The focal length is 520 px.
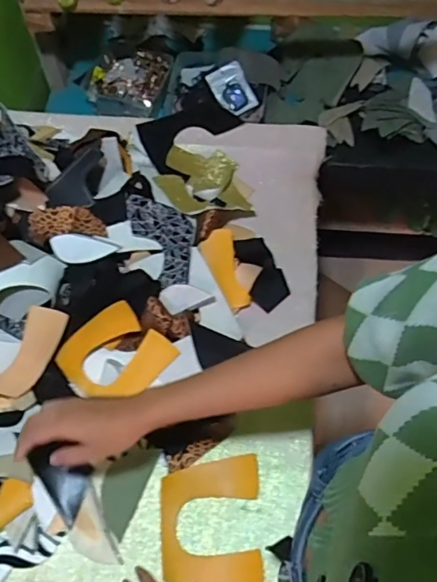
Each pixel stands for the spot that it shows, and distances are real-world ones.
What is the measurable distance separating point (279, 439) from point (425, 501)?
0.42 meters

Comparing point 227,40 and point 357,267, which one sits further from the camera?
point 357,267

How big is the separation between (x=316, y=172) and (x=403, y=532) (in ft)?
2.28

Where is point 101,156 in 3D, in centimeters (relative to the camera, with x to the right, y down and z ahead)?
(-17.5, -20.0, 75.9)

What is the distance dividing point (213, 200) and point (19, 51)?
0.56 meters

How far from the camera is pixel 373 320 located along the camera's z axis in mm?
395

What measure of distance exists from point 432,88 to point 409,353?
89.9 centimetres

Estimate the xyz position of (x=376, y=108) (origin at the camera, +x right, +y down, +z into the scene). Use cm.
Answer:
(31.7, -36.9, 106.0)

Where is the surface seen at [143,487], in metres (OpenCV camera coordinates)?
(-0.094, 0.244, 0.637)

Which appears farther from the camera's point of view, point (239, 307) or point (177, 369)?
point (239, 307)

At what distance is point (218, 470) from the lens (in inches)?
25.23

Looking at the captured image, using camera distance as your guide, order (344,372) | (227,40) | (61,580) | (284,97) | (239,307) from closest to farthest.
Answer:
1. (344,372)
2. (61,580)
3. (239,307)
4. (284,97)
5. (227,40)

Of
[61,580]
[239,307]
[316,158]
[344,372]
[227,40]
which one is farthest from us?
[227,40]

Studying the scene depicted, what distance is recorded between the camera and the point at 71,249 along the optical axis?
0.72 meters

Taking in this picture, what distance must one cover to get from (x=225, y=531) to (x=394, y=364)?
344 mm

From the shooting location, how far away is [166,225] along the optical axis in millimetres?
729

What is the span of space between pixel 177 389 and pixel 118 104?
2.416ft

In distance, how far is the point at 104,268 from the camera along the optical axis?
2.326 feet

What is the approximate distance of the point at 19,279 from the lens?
0.63 m

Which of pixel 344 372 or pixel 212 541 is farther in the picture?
pixel 212 541

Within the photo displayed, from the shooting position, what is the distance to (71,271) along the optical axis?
68.3cm

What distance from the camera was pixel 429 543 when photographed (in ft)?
0.81

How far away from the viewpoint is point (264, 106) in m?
1.04
